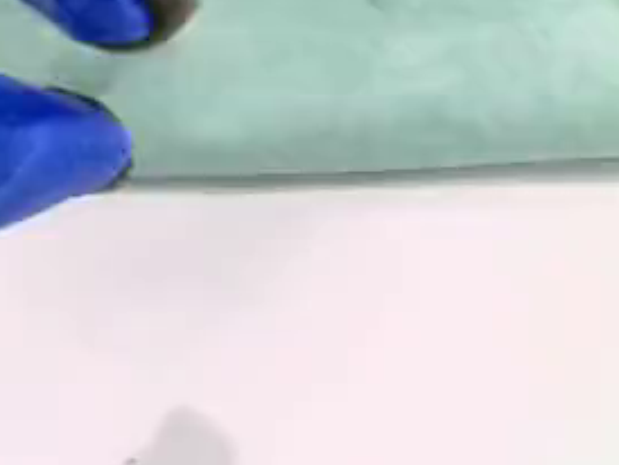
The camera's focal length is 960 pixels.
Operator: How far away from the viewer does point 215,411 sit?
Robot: 19.6 cm
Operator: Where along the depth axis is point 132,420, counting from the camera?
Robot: 19.8 cm
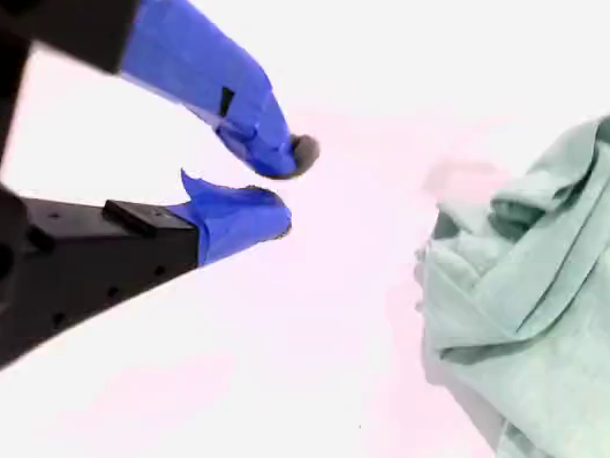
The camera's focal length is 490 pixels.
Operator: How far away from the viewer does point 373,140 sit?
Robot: 33.1 cm
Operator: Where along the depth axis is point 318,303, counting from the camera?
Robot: 27.7 cm
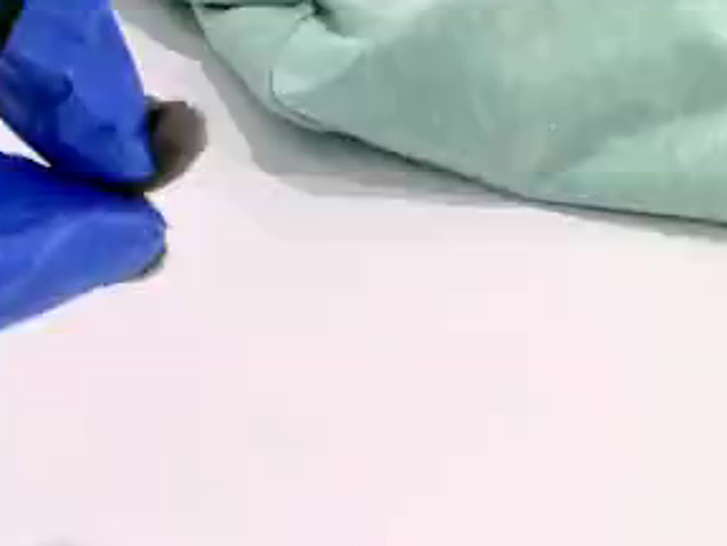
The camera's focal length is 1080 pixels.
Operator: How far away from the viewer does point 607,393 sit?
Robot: 17.7 cm
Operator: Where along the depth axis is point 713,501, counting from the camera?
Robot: 16.0 cm
